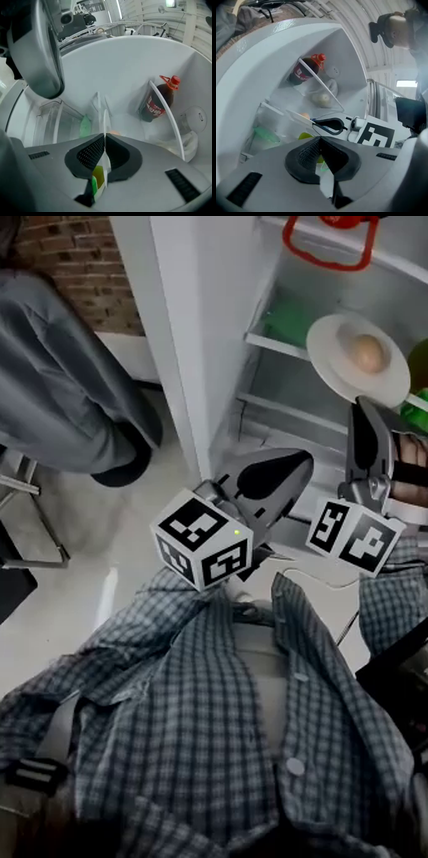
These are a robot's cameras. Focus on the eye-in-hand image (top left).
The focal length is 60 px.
<question>At what distance from the camera does the cola bottle @ (157, 101) appear? Answer in a sentence.</question>
<answer>From the viewpoint of this photo, the cola bottle @ (157, 101) is 7.4 inches away.</answer>
<question>Looking at this photo, what's the depth of the spot at pixel (132, 128)? Answer in a sentence.</question>
<answer>From the viewpoint of this photo, the spot at pixel (132, 128) is 15.0 inches away.</answer>
<question>Could you estimate how much farther the spot at pixel (126, 134) is from the camera than the spot at pixel (47, 103)? Answer in a sentence.</question>
<answer>From the viewpoint, the spot at pixel (126, 134) is farther than the spot at pixel (47, 103) by approximately 7.1 inches.</answer>
<question>Need depth of the spot at pixel (134, 95) from the camera. Answer in a sentence.</question>
<answer>In this image, the depth of the spot at pixel (134, 95) is roughly 10.4 inches.</answer>
<question>For my depth test, please say which of the spot at pixel (80, 147) and the spot at pixel (148, 72) is the farther object. Answer in a sentence.</question>
<answer>Between the spot at pixel (80, 147) and the spot at pixel (148, 72), the object deeper in the scene is the spot at pixel (148, 72).</answer>
<question>Judging from the image, how far is the spot at pixel (80, 147) from the cola bottle @ (157, 101)? Answer in a sentence.</question>
<answer>The distance of the spot at pixel (80, 147) from the cola bottle @ (157, 101) is about 10.1 inches.</answer>
<question>I'd like the distance from the camera to the spot at pixel (128, 79). Answer in a sentence.</question>
<answer>From where the picture was taken, the spot at pixel (128, 79) is about 7.5 inches away.</answer>
